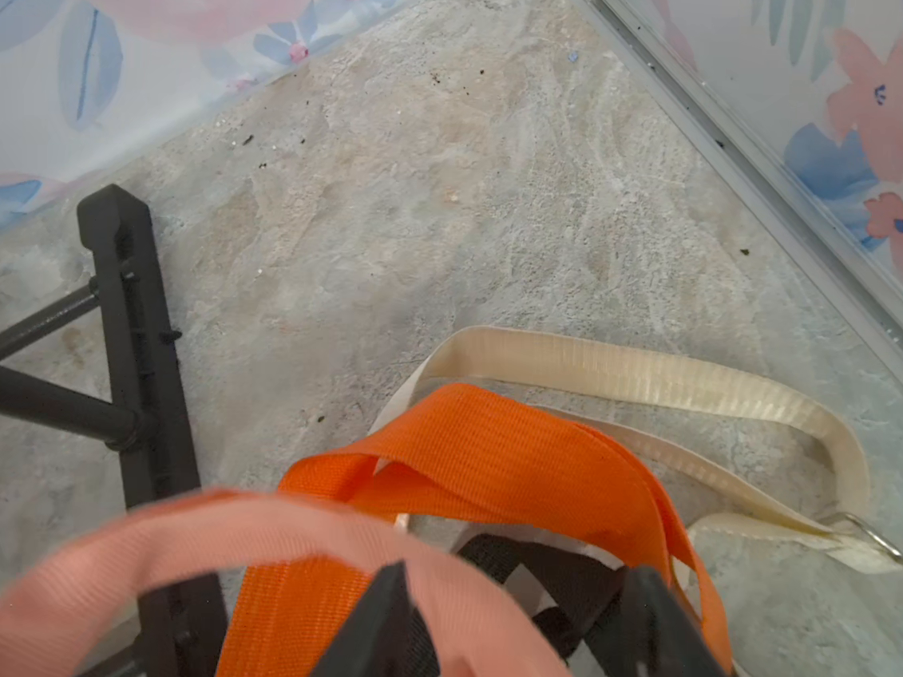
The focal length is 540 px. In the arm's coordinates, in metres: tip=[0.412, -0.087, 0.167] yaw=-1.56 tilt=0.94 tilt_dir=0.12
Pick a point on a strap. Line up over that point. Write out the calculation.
Strap: pixel (540, 359)
Going straight down, the gripper lands at: (571, 591)
Offset right in the image ≈ -0.015 m
Offset up in the image ≈ 0.091 m
Image right, in the arm's axes = (cos(yaw), sin(yaw)) = (cos(-1.56), sin(-1.56)) = (0.011, -1.000)
Image up, in the arm's axes = (-sin(yaw), cos(yaw)) = (1.000, 0.011)
Move = offset right × image right + offset up × image up = -0.015 × (0.011, -1.000) + 0.091 × (1.000, 0.011) = (0.091, 0.016) m
Goal = tip + move = (0.412, -0.087) + (0.091, 0.016) = (0.503, -0.071) m
Distance to move = √(0.091² + 0.016²) = 0.092 m
Lined up to begin with (within 0.02 m)? 0.092 ≥ 0.02, so no
